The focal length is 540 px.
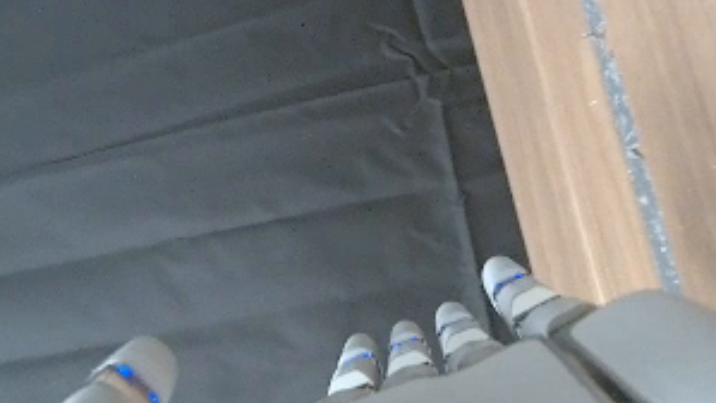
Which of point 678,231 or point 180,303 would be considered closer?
point 678,231

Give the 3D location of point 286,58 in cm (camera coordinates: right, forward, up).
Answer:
(-7.2, 56.5, 13.1)

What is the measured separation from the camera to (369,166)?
53.8 centimetres

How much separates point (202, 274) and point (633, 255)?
39.6 cm

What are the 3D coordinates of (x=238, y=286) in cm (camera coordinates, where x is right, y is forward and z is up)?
(-11.6, 52.8, -7.9)

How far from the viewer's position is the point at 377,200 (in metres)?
0.532

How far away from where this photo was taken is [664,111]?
22.1 centimetres

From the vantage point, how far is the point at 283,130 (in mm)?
552

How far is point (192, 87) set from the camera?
56.9cm

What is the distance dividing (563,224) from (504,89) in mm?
135

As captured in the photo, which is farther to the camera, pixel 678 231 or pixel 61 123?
pixel 61 123

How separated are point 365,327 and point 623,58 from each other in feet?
1.102

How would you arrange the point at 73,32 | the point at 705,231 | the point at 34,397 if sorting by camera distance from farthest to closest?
the point at 73,32, the point at 34,397, the point at 705,231

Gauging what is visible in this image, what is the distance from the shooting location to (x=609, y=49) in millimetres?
261

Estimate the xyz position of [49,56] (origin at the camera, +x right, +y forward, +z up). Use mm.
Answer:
(-319, 588, 135)

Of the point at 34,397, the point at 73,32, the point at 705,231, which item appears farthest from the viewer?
the point at 73,32

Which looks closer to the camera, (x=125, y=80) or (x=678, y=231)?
(x=678, y=231)

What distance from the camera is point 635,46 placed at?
9.25 inches

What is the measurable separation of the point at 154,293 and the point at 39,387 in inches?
5.40

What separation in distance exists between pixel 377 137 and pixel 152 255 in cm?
24.8

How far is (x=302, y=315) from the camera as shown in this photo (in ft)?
1.698

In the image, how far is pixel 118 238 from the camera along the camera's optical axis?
547 mm

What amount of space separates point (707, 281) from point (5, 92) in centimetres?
64.3
